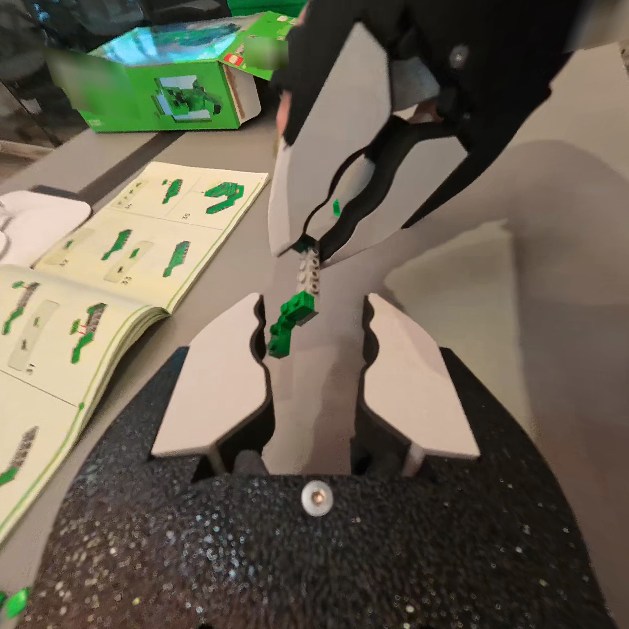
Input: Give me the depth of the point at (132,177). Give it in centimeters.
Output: 34.8 centimeters
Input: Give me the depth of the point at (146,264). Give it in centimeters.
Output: 25.2 centimeters
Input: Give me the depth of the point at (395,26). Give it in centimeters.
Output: 8.4 centimeters
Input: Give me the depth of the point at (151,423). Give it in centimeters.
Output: 6.7 centimeters
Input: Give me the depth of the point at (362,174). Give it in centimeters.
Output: 15.7 centimeters
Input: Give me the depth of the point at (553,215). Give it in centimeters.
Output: 23.6 centimeters
